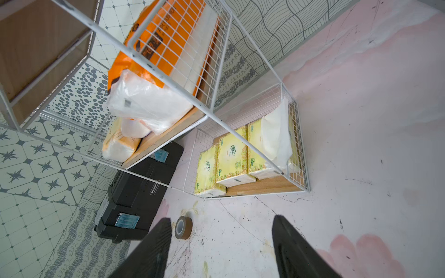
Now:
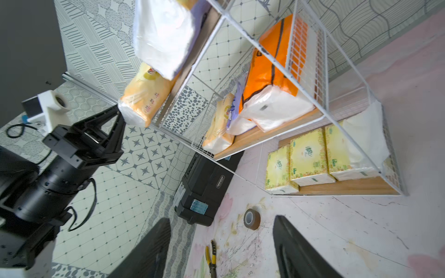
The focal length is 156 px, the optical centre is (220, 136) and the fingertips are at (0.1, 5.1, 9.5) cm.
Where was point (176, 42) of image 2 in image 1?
out of view
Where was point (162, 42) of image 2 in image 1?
out of view
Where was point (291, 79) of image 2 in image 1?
[141, 62]
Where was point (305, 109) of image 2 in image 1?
[185, 106]
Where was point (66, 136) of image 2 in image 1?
out of view
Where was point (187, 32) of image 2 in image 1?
out of view
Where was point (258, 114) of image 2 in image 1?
[130, 112]
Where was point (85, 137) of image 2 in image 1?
out of view
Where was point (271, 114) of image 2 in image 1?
[146, 113]
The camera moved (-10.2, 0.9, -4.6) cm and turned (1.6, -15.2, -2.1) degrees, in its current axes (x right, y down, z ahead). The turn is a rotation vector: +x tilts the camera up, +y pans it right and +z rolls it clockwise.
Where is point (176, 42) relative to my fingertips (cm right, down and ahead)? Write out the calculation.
Same point in image 1: out of view, so can't triangulate
Estimated depth ≈ 15.4 cm
Right of the camera ≈ -4.3 cm
Down from the camera ≈ -8.6 cm
Offset = (right, down, depth) - fingertips = (-4.3, -8.6, 15.4) - (0.1, 5.1, 9.5) = (-4.4, -13.7, 5.9) cm
Between the fingers? no
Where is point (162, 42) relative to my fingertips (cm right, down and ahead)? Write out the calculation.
Same point in image 1: out of view, so can't triangulate
Estimated depth ≈ 15.9 cm
Right of the camera ≈ -5.9 cm
Down from the camera ≈ -8.9 cm
Offset = (right, down, depth) - fingertips = (-5.9, -8.9, 15.9) - (0.1, 5.1, 9.5) = (-6.0, -14.0, 6.4) cm
Between the fingers? no
